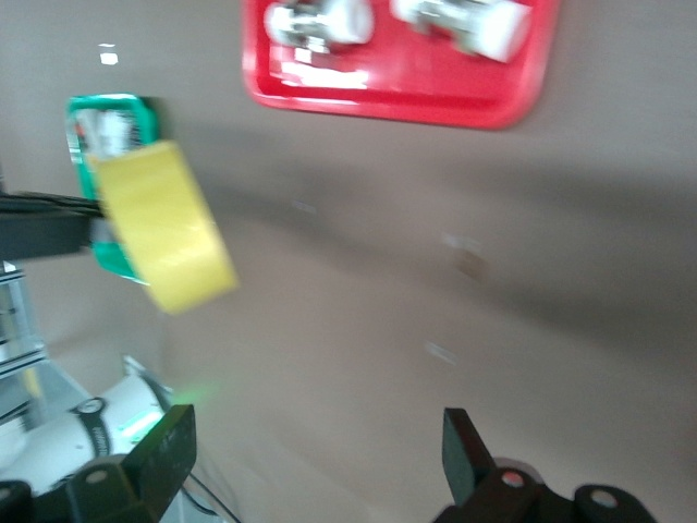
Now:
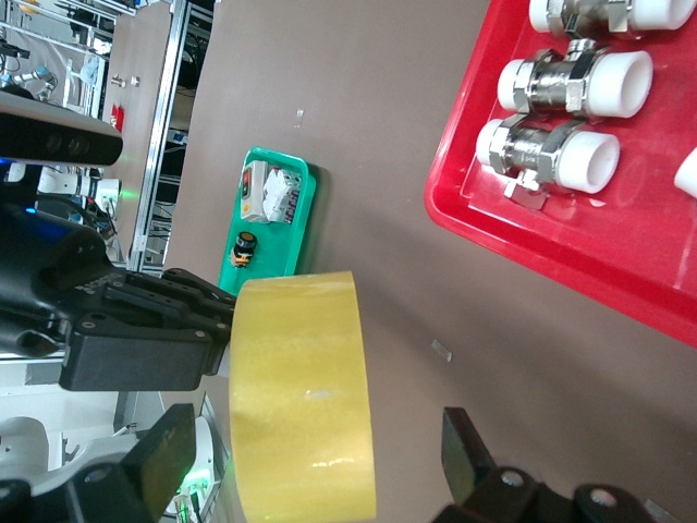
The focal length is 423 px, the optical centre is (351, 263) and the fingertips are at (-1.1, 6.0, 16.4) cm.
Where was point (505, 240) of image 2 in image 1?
[319, 99]
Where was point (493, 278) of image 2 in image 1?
[322, 133]
